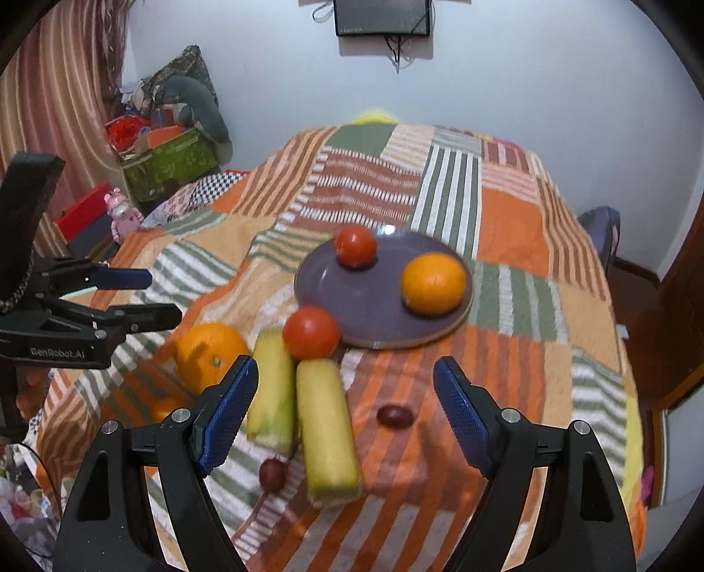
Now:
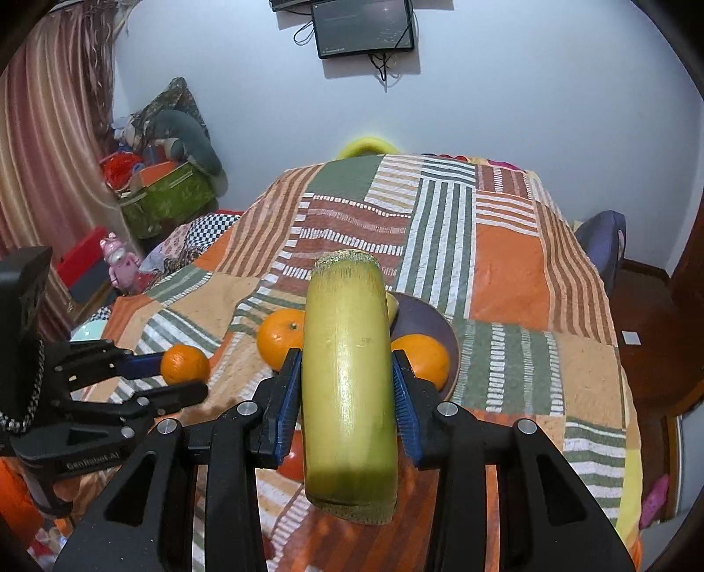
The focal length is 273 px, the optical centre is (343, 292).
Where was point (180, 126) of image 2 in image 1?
[190, 92]
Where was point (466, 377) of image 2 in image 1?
[478, 303]
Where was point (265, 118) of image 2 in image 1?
[277, 89]
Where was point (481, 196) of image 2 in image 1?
[486, 165]
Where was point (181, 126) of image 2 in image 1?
[191, 92]
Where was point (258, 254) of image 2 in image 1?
[275, 198]
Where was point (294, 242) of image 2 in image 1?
[311, 188]
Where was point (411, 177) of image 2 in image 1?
[422, 143]
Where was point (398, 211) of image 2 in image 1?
[411, 169]
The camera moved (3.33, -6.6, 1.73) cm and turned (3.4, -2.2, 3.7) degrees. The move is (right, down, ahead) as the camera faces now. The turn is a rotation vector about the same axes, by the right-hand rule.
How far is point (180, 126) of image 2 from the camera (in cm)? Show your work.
In image 1: (190, 92)
Lens distortion: too large to triangulate
Estimated depth ~ 106.5 cm
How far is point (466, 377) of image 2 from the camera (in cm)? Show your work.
In image 1: (478, 303)
Lens distortion: too large to triangulate
Estimated depth ~ 24.1 cm
